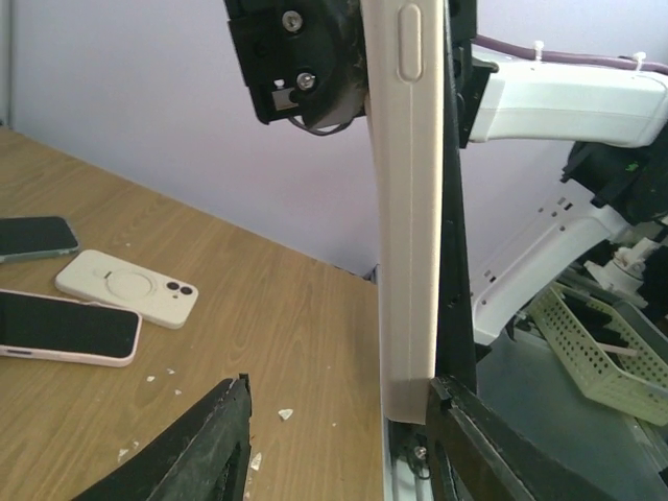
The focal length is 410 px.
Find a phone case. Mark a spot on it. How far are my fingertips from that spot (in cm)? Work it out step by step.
Where the fingertips would meet: at (335, 401), depth ≈ 9.5 cm
Phone case: at (96, 277), depth ≈ 48.3 cm
Ahead = object depth − fingertip depth = 48.3 − 9.5 = 38.8 cm
Right of the fingertips ≈ -28.1 cm
Down from the fingertips ≈ -0.8 cm
Distance = √(ahead² + right² + down²) = √(38.8² + (-28.1)² + (-0.8)²) = 47.9 cm
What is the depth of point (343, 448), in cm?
45.6
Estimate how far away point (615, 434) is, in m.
0.702
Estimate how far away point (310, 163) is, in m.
0.721
